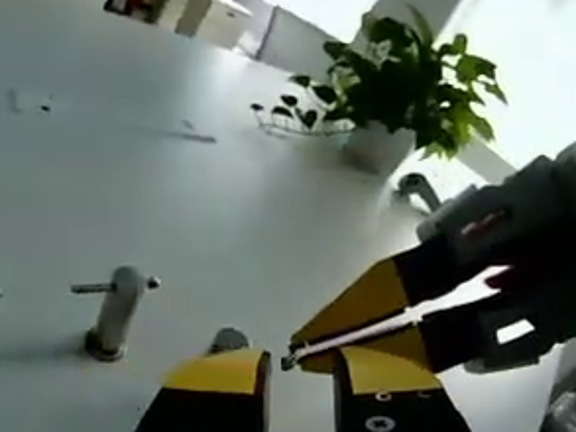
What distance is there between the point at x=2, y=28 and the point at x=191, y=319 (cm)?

~57.2 cm

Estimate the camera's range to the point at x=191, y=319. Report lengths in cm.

~30.3 cm

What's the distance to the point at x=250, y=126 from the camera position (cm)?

~73.3 cm

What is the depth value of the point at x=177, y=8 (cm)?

~317.4 cm

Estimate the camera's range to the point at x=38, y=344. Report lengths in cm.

~21.0 cm

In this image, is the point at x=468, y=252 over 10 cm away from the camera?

yes

